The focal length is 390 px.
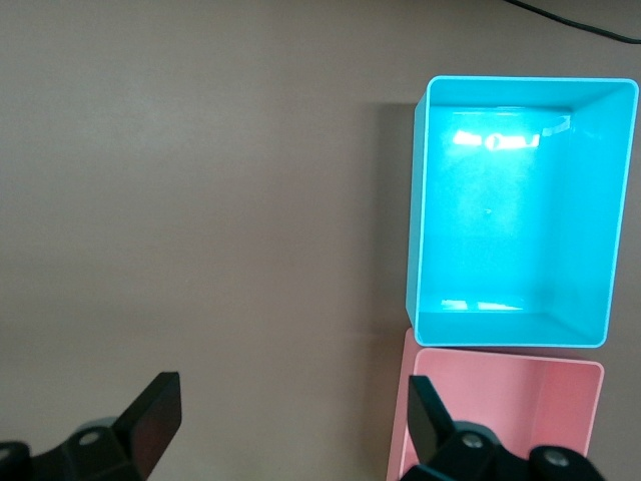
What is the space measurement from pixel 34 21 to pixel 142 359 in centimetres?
46.0

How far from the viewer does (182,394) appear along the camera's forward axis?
1.826 feet

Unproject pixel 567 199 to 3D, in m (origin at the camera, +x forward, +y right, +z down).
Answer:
(0.524, 0.333, -0.058)

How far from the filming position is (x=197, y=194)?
511 millimetres

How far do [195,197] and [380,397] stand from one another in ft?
1.271

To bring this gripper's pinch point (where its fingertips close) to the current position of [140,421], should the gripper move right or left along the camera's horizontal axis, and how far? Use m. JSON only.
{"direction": "left", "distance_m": 0.045}

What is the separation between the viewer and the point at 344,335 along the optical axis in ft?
1.810

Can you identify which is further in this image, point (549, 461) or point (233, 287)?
point (233, 287)

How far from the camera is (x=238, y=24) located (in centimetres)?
48.1

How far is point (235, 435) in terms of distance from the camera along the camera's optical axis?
574mm

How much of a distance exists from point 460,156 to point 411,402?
1.458ft

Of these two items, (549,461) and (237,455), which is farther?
(237,455)

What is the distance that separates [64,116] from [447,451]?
1.907 feet

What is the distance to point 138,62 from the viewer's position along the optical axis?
487mm

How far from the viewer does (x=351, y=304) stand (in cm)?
54.4

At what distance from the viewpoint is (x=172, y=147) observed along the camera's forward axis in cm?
50.1

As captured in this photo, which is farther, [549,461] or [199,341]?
[199,341]

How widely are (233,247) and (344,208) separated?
15.7cm

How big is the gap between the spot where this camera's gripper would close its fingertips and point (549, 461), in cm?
9.6

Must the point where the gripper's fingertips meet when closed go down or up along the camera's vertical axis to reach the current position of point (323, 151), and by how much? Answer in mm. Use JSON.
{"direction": "up", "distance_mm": 177}

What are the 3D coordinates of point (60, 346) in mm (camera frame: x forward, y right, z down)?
(549, -375, 149)

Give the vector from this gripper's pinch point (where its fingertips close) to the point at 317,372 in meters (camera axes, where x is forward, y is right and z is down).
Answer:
(0.397, 0.003, 0.129)

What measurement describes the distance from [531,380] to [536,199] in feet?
0.862

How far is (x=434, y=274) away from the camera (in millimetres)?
544

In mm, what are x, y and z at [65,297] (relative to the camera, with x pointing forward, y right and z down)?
(536, -360, 77)
